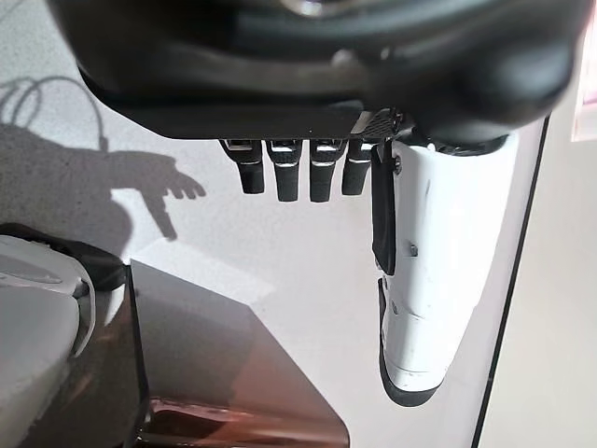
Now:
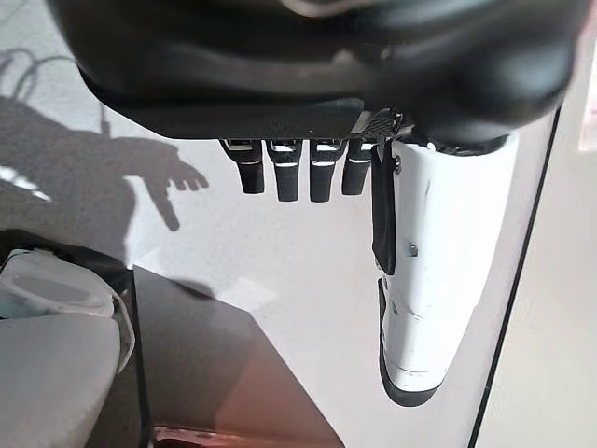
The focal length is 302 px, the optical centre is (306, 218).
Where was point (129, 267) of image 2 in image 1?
[126, 261]
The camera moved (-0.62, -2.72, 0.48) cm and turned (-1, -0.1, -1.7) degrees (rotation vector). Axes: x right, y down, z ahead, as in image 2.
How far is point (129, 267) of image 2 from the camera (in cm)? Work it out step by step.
In image 1: (126, 261)
Lens distortion: small
Corrected for the turn = (126, 261) rotated by (1, 0.1, 1.7) degrees = (126, 250)
Shift in y = 250 - 267 = -17 px
Pixels from centre = 250 - 218 = 32 px
Depth = (focal length × move down - pixels from centre × move ahead) / shift = (302 × (-2.72) - 32 × 0.48) / (-17) = (-821.44 - 15.36) / (-17) = -836.8 / (-17) = 49.2 cm
